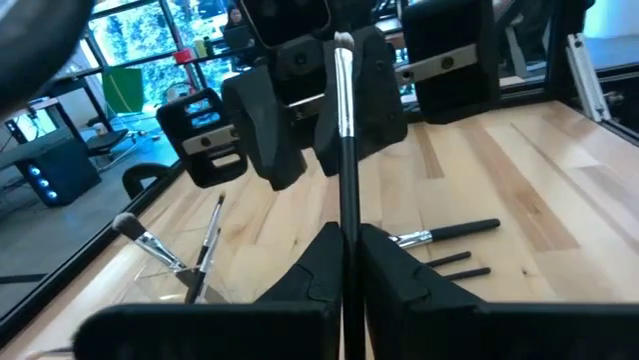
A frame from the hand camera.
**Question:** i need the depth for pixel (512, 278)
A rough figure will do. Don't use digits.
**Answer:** twenty-eight centimetres

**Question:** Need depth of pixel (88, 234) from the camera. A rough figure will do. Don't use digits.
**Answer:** two hundred forty-six centimetres

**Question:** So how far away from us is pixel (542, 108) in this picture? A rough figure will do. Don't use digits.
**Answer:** fifty-six centimetres

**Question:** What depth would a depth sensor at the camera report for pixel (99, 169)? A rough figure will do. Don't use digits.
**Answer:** three hundred sixty-two centimetres

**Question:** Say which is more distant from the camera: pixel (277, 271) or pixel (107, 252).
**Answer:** pixel (107, 252)

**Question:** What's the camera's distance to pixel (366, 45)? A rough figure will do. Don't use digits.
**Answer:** sixteen centimetres

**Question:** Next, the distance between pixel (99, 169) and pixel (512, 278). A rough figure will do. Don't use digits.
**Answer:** four hundred twenty-eight centimetres

